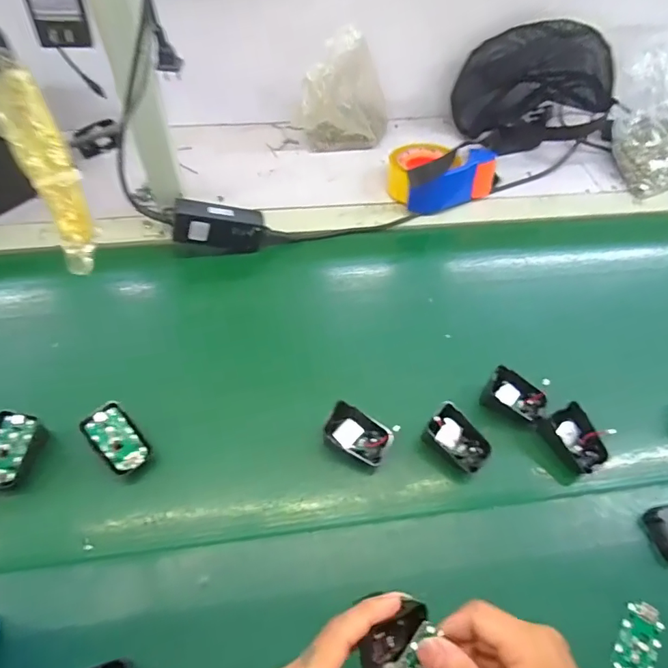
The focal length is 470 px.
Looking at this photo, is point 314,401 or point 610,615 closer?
point 610,615

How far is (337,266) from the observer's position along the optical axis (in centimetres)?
78.3

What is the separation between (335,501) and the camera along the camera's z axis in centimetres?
46.7

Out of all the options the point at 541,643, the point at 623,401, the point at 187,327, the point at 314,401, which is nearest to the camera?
the point at 541,643

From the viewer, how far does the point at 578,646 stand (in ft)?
1.338

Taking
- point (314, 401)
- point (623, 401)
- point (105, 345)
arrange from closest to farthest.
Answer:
1. point (105, 345)
2. point (314, 401)
3. point (623, 401)

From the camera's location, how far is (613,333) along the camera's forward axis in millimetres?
1237

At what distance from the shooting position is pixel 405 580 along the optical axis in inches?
16.83

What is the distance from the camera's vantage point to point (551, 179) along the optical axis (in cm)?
78.3

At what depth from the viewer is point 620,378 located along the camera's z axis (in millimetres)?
1257

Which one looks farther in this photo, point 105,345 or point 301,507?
point 105,345

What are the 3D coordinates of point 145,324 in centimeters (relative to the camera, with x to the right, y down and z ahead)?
(-26.1, -1.4, 64.8)

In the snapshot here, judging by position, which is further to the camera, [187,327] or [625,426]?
[625,426]

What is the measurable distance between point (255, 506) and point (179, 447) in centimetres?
22.2

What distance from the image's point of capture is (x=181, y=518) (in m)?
0.448

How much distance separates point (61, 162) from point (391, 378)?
26.89 inches

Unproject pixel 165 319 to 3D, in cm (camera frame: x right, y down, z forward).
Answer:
(-24.0, -2.0, 66.9)

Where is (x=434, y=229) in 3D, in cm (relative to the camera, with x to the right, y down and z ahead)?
(16.1, -16.9, 75.6)

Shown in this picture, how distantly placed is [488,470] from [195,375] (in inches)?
16.65

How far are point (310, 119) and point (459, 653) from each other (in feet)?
2.312

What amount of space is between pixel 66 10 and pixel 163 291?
0.337 m

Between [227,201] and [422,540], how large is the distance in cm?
53.2

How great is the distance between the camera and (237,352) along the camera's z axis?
73.0cm
